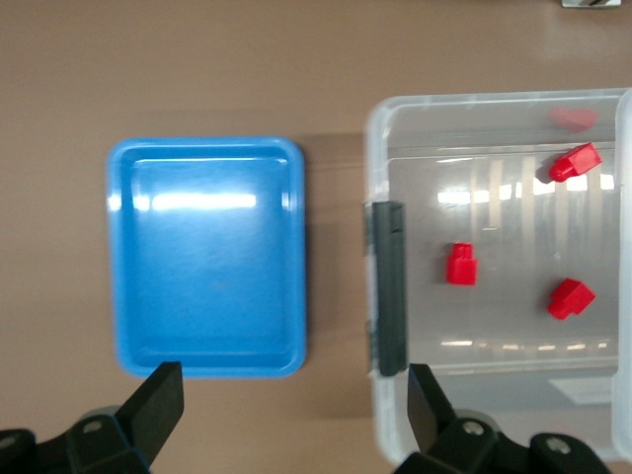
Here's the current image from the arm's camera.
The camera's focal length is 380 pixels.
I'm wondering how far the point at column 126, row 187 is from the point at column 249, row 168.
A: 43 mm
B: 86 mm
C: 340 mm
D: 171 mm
D
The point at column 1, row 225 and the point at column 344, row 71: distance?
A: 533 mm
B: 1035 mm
A
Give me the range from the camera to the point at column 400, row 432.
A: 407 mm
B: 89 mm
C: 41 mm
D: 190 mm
A
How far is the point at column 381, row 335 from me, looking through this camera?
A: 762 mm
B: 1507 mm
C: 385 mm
C
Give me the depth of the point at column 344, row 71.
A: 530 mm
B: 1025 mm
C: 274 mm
A
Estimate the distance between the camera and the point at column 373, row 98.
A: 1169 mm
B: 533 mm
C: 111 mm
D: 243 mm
B
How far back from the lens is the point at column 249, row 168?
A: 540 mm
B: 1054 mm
A
